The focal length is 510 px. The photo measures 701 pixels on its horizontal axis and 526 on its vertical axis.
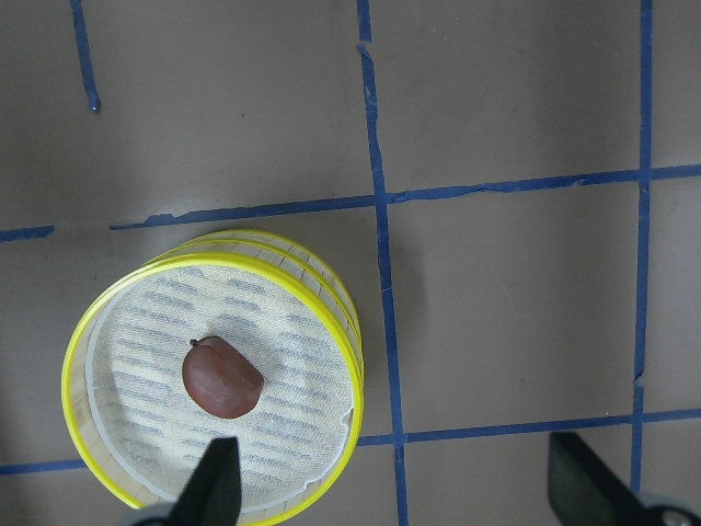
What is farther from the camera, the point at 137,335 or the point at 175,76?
the point at 175,76

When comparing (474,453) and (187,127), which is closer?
(187,127)

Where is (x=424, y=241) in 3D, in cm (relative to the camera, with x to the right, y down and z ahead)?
(6.6, -2.0, 46.7)

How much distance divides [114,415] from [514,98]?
425mm

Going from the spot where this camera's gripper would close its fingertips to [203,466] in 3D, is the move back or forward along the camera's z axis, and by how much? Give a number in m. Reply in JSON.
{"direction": "back", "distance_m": 0.033}

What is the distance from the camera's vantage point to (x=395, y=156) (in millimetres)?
452

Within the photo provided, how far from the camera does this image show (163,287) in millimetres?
390

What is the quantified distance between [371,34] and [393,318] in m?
0.252

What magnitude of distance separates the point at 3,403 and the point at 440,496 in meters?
0.450

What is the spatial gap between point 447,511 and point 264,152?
401 millimetres

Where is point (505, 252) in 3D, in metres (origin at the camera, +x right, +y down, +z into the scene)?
(0.140, -0.010, 0.468)

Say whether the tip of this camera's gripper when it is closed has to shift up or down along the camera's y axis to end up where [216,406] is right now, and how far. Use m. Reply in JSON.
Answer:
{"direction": "down", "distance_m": 0.047}

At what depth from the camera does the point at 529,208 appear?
46.0cm

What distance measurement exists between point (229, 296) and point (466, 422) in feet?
0.884

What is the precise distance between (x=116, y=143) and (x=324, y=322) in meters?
0.262

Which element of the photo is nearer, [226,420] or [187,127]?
[226,420]

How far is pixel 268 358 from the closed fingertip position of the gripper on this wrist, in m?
0.252

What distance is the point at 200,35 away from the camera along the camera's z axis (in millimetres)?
433

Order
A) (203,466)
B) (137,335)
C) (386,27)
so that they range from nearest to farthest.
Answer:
(203,466), (137,335), (386,27)

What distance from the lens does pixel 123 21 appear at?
16.99 inches

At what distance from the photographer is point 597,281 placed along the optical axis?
0.472m

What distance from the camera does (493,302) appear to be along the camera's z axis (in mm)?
478

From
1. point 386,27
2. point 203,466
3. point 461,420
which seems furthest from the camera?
point 461,420

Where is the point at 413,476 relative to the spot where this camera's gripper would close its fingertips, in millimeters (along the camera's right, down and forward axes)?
(50, 158, 356)

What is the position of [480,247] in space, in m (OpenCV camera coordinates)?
(0.117, -0.015, 0.467)

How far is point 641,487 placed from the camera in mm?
516

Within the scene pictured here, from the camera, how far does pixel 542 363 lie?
0.489 metres
